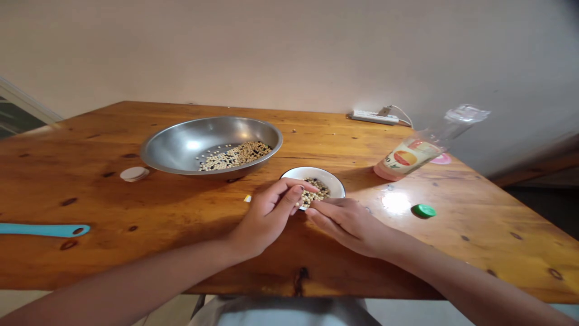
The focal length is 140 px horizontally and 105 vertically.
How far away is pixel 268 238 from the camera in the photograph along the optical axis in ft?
0.490

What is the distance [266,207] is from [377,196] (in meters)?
0.243

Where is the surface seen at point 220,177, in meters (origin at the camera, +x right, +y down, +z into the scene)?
(-0.131, 0.039, 0.294)

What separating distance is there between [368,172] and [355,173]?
36 millimetres

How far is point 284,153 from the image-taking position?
36.9 cm

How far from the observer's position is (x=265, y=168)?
0.322 meters

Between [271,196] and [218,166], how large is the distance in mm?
206

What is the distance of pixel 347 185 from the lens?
30.1 centimetres

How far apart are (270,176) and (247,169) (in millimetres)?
57

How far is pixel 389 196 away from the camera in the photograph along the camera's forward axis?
285 millimetres

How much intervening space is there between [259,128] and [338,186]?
0.239 meters

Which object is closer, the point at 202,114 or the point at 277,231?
the point at 277,231

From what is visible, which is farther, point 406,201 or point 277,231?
point 406,201

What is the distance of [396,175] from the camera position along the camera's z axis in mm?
306

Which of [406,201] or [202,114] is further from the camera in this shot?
[202,114]

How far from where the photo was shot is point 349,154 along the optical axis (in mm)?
391

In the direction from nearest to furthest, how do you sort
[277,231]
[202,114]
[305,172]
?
[277,231] < [305,172] < [202,114]

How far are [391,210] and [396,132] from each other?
0.410 meters

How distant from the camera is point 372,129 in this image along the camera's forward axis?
516 millimetres

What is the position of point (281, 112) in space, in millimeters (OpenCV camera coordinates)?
(-11, -283, 600)

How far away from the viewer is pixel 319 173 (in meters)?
0.281

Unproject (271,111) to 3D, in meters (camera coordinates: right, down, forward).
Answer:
(-0.050, -0.289, 0.600)

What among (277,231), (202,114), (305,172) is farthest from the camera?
(202,114)
